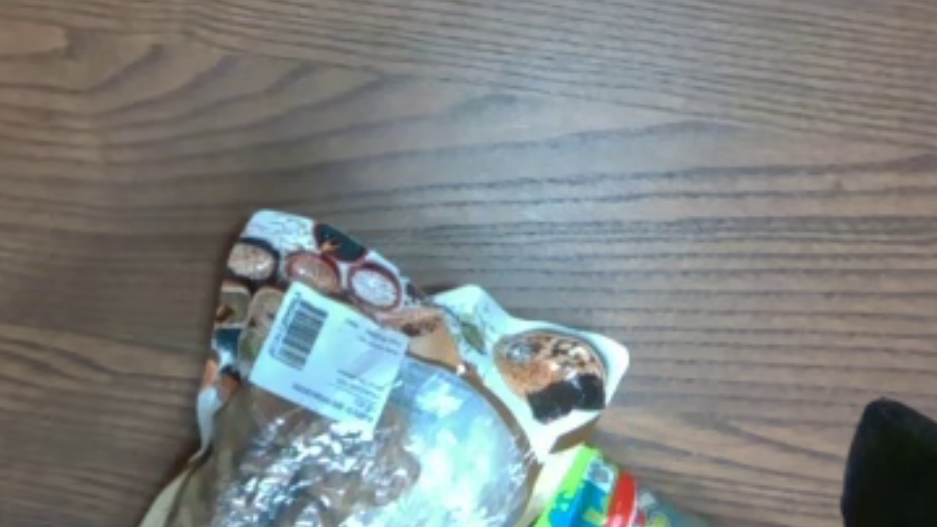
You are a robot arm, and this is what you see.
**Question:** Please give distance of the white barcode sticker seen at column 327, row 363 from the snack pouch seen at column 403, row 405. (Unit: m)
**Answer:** approx 0.031 m

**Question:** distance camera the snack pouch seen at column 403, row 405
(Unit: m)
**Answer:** Roughly 0.303 m.

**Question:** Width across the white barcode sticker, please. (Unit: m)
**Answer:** About 0.046 m, judging by the image.

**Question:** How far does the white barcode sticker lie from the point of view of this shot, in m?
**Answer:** 0.305 m, roughly.

